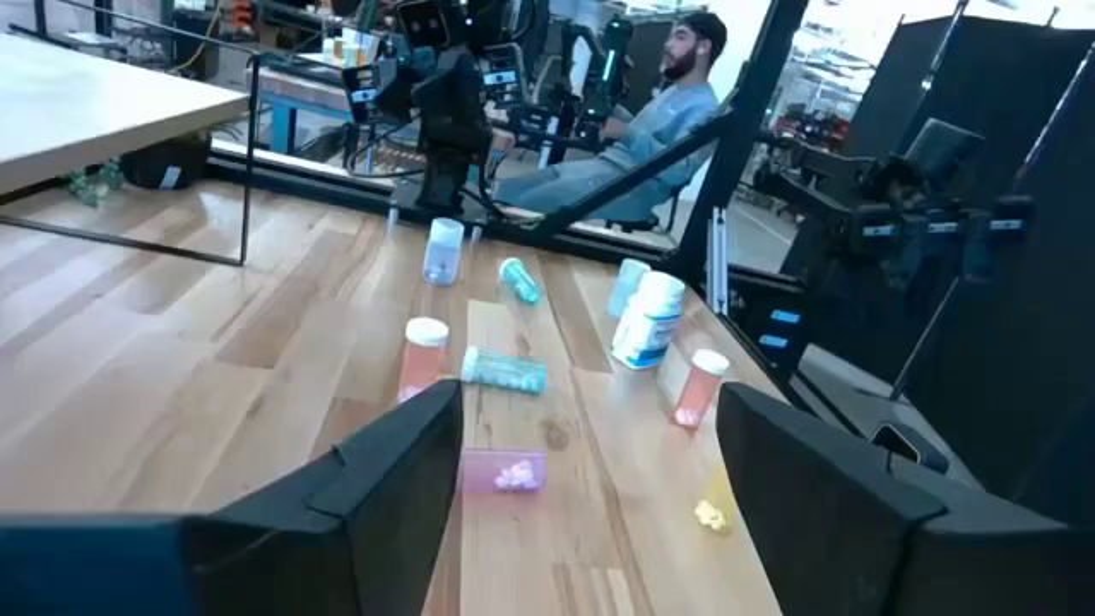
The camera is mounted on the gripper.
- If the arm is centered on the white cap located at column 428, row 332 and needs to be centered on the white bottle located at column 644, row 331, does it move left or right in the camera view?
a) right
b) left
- a
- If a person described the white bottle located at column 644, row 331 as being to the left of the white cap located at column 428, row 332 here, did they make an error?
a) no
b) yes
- b
